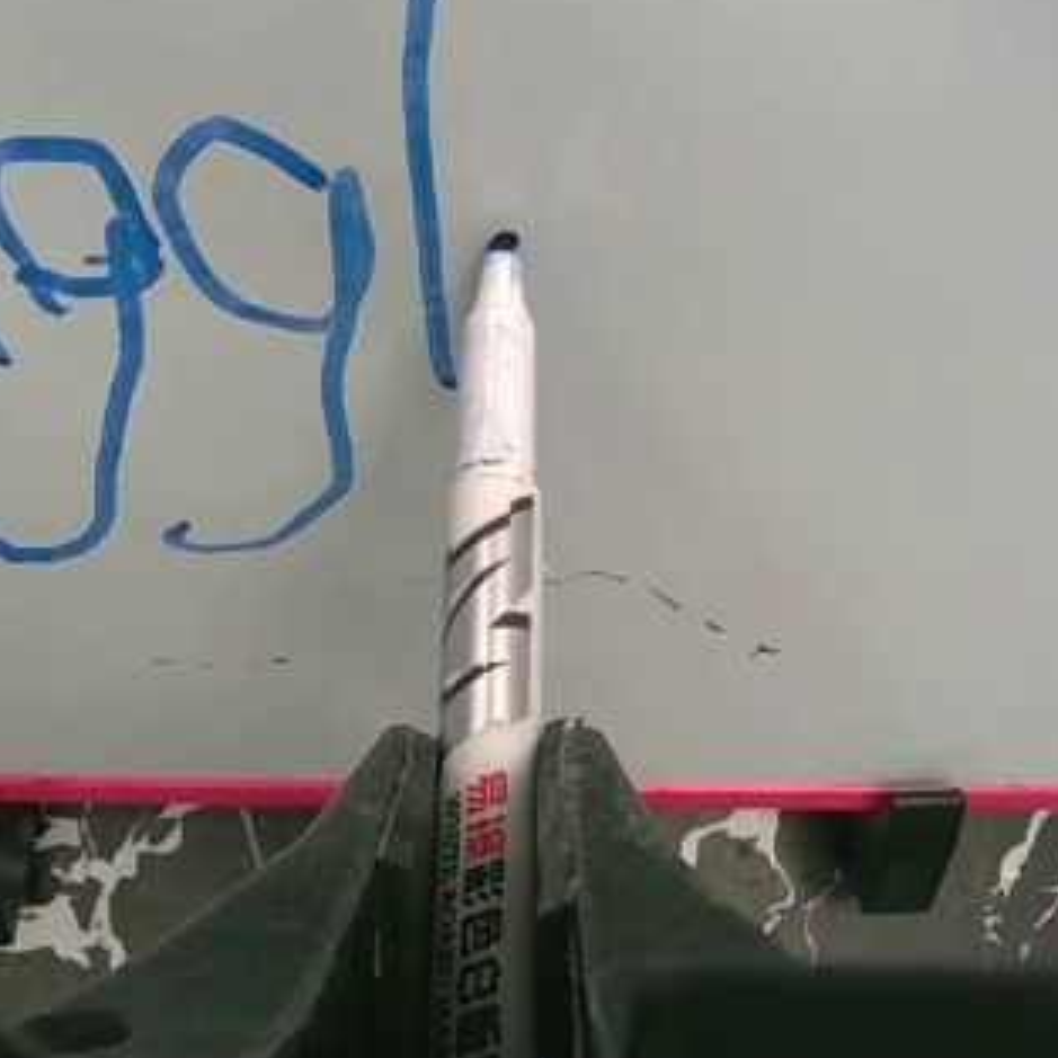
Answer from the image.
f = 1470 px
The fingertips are 12.3 centimetres off the table.
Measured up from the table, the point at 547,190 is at 11.6 centimetres.
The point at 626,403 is 9.2 centimetres above the table.
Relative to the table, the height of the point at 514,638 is 12.8 centimetres.
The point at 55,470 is 7.7 centimetres above the table.
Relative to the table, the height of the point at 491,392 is 11.5 centimetres.
